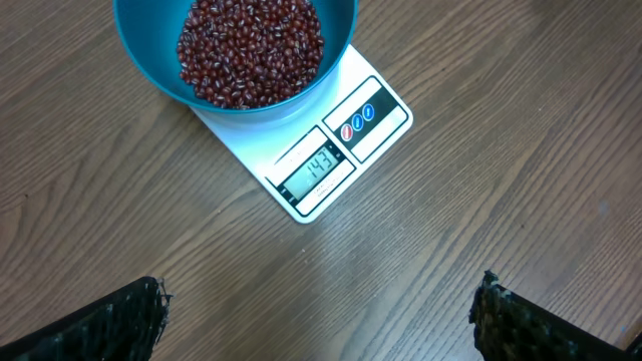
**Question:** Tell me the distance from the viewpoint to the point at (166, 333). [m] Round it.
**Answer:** 0.29 metres.

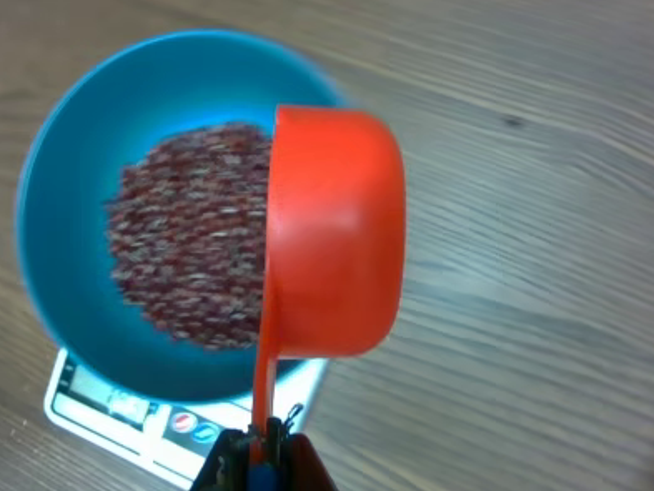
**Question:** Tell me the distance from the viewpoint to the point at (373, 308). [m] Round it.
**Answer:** 0.10 metres.

